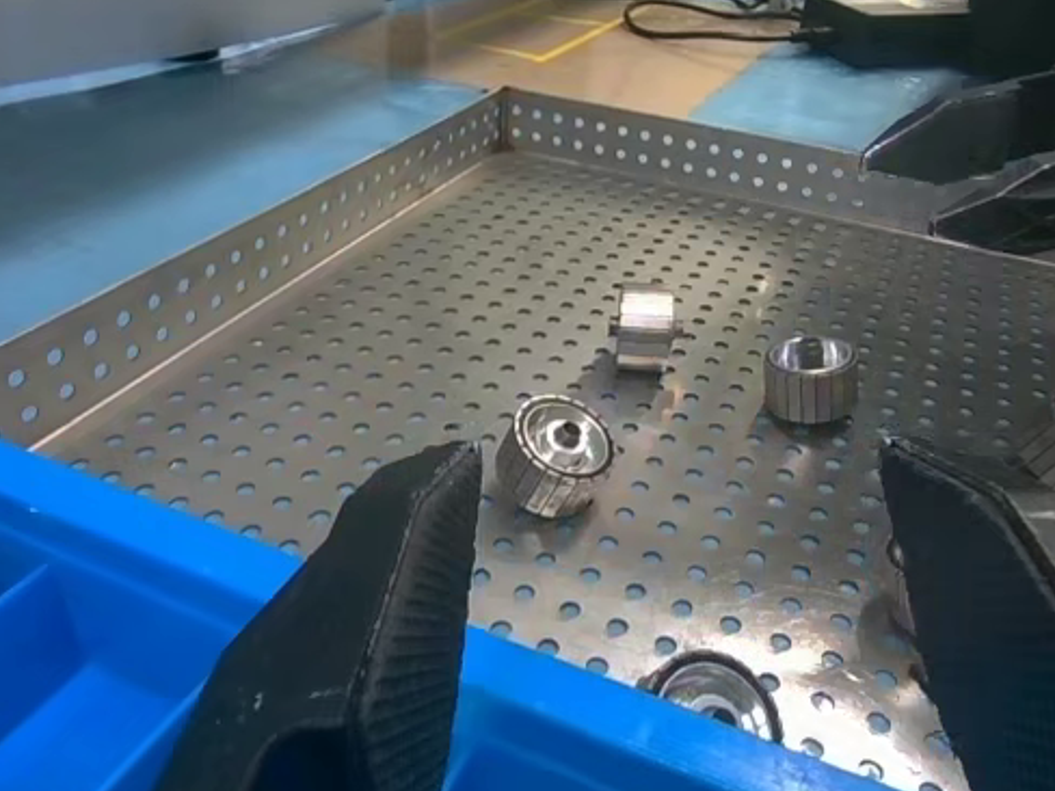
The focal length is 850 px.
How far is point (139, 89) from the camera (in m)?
0.62
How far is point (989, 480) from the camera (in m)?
0.08
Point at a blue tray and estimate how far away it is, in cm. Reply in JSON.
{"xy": [556, 733], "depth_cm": 15.1}
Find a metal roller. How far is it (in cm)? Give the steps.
Position in the image: (556, 446)
Endpoints: (529, 511), (580, 402)
Apparent span = √((580 − 529)² + (511 − 402)²) = 120 px
True span ≈ 4.0 cm
Distance from the camera = focal length × true span / apparent span = 850 × 4.0 / 120 = 28.3 cm
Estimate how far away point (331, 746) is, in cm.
6.0
